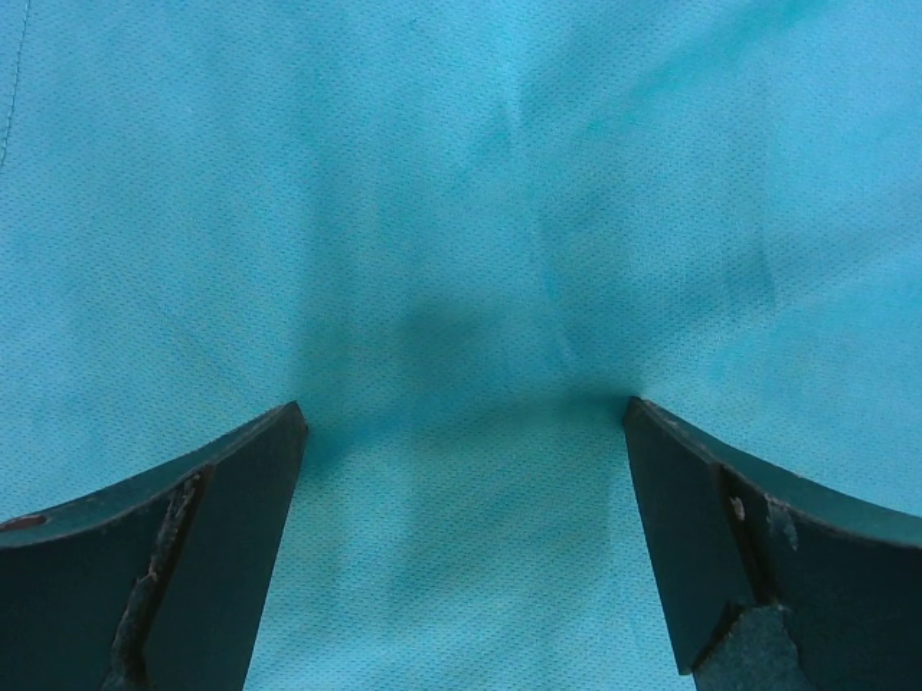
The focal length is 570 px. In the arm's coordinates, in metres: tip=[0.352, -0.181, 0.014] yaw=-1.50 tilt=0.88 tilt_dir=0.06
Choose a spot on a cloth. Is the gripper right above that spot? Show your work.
Cloth: pixel (455, 226)
Spot straight below the gripper: (462, 416)
Error right in the image ~ -0.001 m
Error up in the image ~ 0.050 m
Image right, in the arm's axes = (cos(yaw), sin(yaw)) = (cos(-1.50), sin(-1.50)) = (0.071, -0.997)
Image up, in the arm's axes = (-sin(yaw), cos(yaw)) = (0.997, 0.071)
Move = error right * image right + error up * image up = -0.001 * (0.071, -0.997) + 0.050 * (0.997, 0.071) = (0.050, 0.005) m
New position = tip + move = (0.352, -0.181) + (0.050, 0.005) = (0.402, -0.176) m
Distance to move = sqrt(0.050**2 + 0.005**2) = 0.050 m
Lined up (within 0.02 m)? 0.050 >= 0.02, so no
